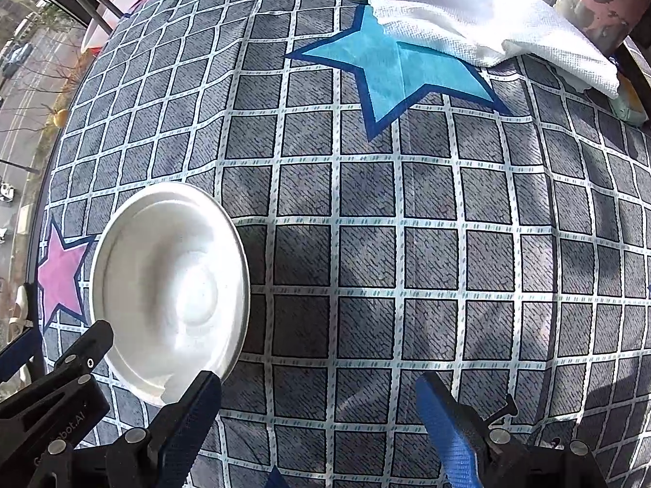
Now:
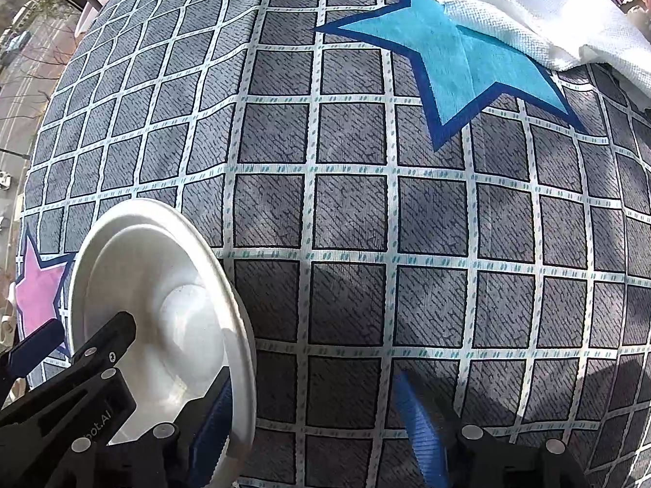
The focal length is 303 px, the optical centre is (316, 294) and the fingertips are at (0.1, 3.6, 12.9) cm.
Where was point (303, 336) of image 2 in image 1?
[269, 279]
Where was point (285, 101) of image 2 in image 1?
[259, 113]
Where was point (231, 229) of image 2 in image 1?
[220, 206]
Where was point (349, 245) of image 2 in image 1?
[303, 212]
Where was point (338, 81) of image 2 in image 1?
[299, 96]
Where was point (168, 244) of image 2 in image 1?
[176, 223]
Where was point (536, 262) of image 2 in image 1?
[458, 219]
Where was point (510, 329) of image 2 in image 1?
[438, 273]
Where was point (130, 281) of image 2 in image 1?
[144, 254]
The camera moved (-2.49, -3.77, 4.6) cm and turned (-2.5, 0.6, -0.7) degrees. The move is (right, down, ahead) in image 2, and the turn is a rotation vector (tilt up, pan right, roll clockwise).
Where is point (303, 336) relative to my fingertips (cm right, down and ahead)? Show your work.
Match in image 1: (269, 279)
Lens distortion: small
Without the rotation = (269, 279) rotated by (2.5, -0.6, 0.7) degrees = (266, 265)
Parallax in y = 265 − 336 = -71 px
Pixels from centre = 265 − 294 = -29 px
Depth = (focal length × move down − pixels from centre × move ahead) ÷ parallax = (303 × (-3.77) − (-29) × 4.6) ÷ (-71) = (-1142.31 − (-133.4)) ÷ (-71) = -1008.91 ÷ (-71) = 14.2 cm
Right of the camera = (x − centre x) × depth ÷ focal length = (303 − 316) × 14.2 ÷ 303 = -0.6 cm
Down from the camera = (y − centre y) × depth ÷ focal length = (336 − 294) × 14.2 ÷ 303 = 2.0 cm
Offset = (right, down, depth) − fingertips = (-0.6, 2.0, 14.2) − (0.1, 3.6, 12.9) = (-0.7, -1.6, 1.3) cm
Between the fingers? no
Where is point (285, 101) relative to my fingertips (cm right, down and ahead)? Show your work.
Match in image 1: (259, 113)
Lens distortion: too large to triangulate
Estimated depth ≈ 14.1 cm
Right of the camera ≈ -1.7 cm
Down from the camera ≈ -10.7 cm
Offset = (right, down, depth) − fingertips = (-1.7, -10.7, 14.1) − (0.1, 3.6, 12.9) = (-1.8, -14.3, 1.2) cm
Between the fingers? no
